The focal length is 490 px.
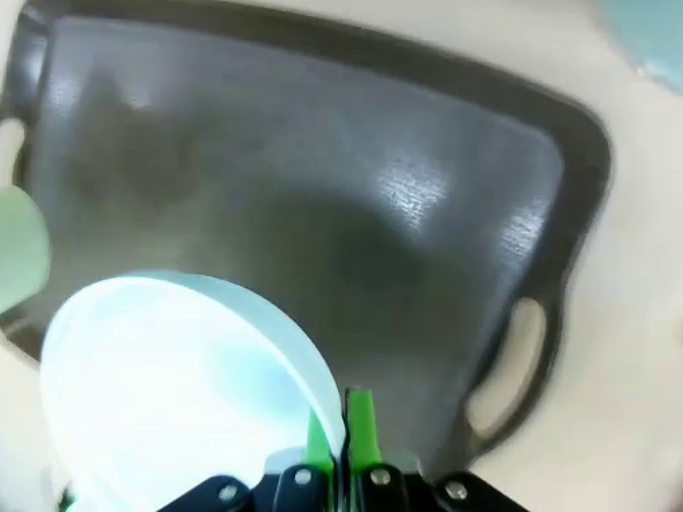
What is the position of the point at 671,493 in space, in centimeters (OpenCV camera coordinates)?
(22.3, 15.2, 24.4)

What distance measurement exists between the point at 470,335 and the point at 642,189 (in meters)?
0.12

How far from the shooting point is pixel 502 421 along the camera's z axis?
0.889 ft

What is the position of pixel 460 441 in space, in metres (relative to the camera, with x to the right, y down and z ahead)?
(0.075, 0.114, 0.284)

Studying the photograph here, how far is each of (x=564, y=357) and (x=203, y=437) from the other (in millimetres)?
194

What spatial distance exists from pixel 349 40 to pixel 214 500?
0.742 feet

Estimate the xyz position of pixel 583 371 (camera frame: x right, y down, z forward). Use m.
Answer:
(0.137, 0.063, 0.249)

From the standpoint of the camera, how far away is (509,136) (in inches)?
9.16

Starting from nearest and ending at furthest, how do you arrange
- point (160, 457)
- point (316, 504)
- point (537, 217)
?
point (316, 504) < point (160, 457) < point (537, 217)

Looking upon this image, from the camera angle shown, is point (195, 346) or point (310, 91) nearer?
point (195, 346)

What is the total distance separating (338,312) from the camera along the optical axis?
290 millimetres

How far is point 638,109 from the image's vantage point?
0.676 feet

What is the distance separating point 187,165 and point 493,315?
0.677 feet

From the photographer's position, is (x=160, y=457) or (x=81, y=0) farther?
(x=81, y=0)

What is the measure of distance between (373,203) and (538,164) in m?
0.09

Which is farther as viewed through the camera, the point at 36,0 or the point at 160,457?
the point at 36,0

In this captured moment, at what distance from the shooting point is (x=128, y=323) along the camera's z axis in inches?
6.31

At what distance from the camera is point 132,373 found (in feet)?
0.55

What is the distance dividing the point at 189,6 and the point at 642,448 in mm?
390

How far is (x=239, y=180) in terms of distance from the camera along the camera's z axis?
289 millimetres

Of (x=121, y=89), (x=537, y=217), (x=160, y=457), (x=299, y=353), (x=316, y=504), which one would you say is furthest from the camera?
(x=121, y=89)

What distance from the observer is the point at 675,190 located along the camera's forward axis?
0.21 meters

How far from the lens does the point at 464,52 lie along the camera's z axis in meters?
0.23
